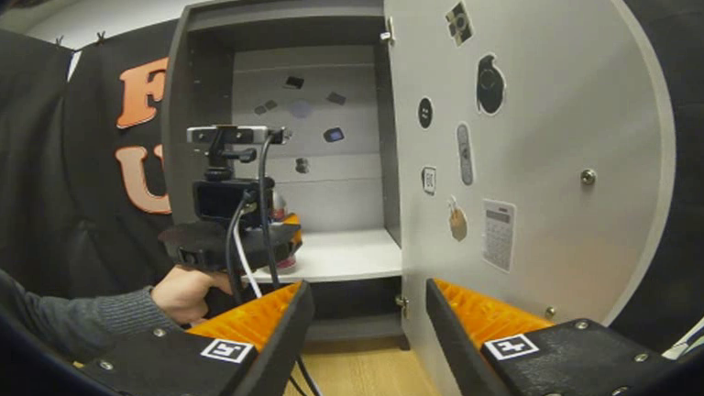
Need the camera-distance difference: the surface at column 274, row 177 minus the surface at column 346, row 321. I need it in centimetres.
14.4 cm
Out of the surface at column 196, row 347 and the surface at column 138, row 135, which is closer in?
the surface at column 196, row 347
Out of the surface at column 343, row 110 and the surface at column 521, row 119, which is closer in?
the surface at column 521, row 119
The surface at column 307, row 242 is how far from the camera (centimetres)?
80.2 cm
